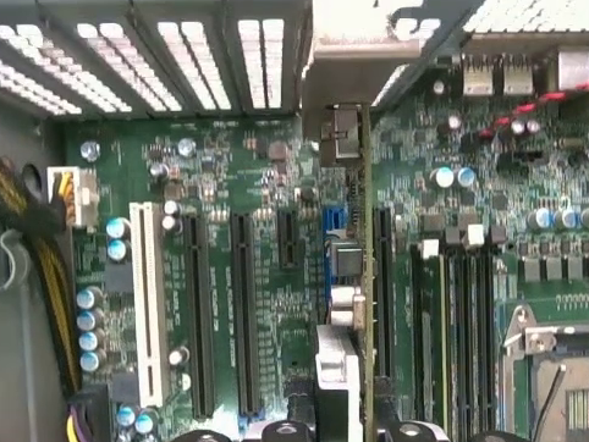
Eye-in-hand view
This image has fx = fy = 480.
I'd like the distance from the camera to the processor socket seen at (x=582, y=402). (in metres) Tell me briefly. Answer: The camera is 0.219 m from the processor socket seen at (x=582, y=402).
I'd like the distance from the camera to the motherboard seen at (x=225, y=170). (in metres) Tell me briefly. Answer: The camera is 0.218 m from the motherboard seen at (x=225, y=170).
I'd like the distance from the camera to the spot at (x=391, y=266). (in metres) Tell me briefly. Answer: The camera is 0.216 m from the spot at (x=391, y=266).
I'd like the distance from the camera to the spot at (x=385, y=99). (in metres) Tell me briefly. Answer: The camera is 0.202 m from the spot at (x=385, y=99).
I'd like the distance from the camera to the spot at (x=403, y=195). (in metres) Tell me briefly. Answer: The camera is 0.220 m from the spot at (x=403, y=195).
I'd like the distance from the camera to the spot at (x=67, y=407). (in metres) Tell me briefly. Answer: The camera is 0.192 m from the spot at (x=67, y=407).
